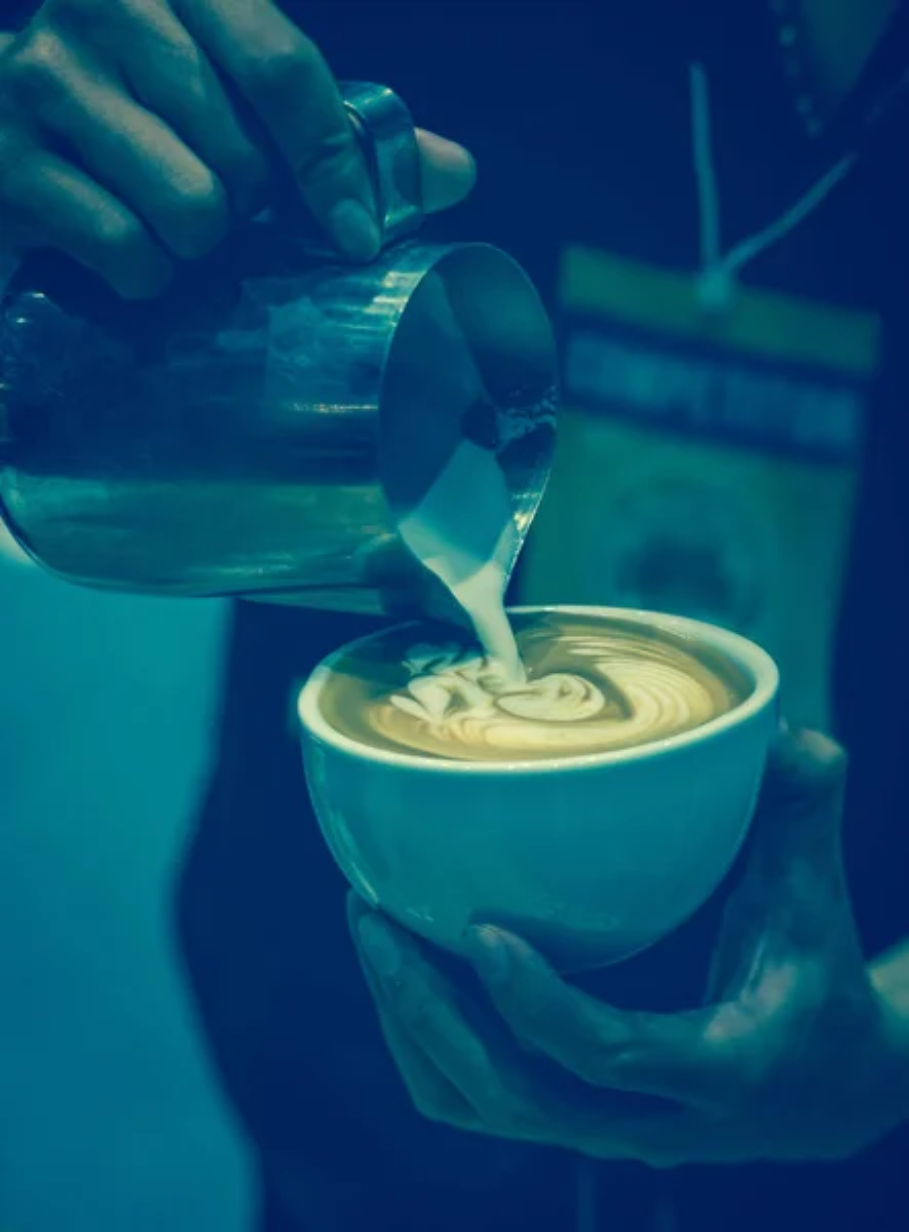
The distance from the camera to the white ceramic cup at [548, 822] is 37.0 cm.
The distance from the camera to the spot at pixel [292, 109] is 39.6 cm.
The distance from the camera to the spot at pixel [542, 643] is 47.3 cm.
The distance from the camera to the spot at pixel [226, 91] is 40.5 cm.
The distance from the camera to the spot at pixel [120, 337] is 41.8 cm.
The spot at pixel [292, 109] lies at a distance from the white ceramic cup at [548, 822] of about 16.3 cm.
